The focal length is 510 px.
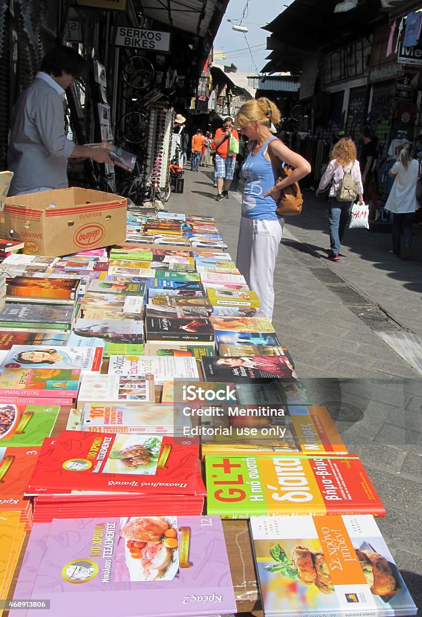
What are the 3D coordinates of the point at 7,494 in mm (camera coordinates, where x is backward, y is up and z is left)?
(-1108, -407, 445)

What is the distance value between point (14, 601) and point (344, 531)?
71 centimetres

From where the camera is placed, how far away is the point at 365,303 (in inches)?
193

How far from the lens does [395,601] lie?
1.03 m

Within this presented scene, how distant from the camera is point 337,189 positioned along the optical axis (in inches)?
251

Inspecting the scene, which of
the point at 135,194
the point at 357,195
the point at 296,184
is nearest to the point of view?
the point at 296,184

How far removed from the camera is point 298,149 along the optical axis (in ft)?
58.0

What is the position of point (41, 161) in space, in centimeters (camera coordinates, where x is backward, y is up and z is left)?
(-295, 86, 98)

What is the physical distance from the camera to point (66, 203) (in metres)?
3.14

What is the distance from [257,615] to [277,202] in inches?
95.8

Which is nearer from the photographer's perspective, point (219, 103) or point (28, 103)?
point (28, 103)

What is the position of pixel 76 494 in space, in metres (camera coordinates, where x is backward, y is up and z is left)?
(-1.13, -0.42, 0.30)

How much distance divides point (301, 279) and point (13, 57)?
343cm

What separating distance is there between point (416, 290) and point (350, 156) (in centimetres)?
199

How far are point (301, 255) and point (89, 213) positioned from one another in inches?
176

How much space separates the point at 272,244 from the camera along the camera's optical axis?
3158mm

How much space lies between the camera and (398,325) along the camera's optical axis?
4.33m

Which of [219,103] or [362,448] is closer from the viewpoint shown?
[362,448]

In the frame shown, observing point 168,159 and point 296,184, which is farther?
point 168,159

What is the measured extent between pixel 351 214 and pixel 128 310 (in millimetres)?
5205

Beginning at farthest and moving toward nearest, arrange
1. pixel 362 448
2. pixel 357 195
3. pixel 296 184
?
pixel 357 195 > pixel 296 184 > pixel 362 448

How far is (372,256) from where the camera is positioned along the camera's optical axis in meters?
6.96

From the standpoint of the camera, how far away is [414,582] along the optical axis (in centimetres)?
164
